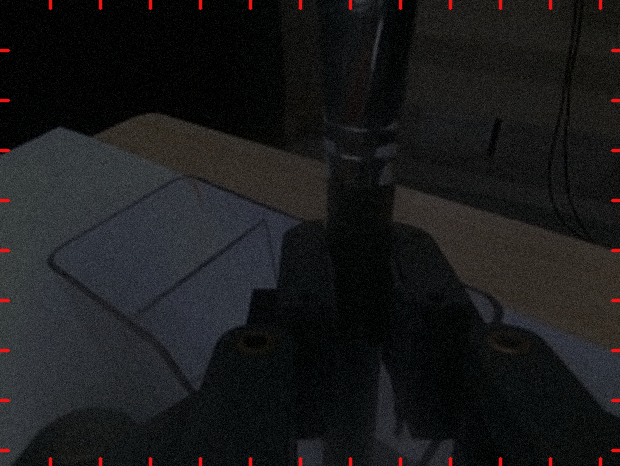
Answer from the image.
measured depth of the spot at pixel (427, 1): 125.2cm
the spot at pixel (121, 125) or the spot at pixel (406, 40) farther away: The spot at pixel (121, 125)
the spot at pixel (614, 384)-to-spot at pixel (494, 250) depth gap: 10.9cm
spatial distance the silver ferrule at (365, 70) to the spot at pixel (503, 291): 25.7cm
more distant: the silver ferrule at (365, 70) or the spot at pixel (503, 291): The spot at pixel (503, 291)
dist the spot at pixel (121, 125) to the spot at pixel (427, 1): 98.6cm
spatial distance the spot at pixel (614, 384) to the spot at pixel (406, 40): 20.9cm
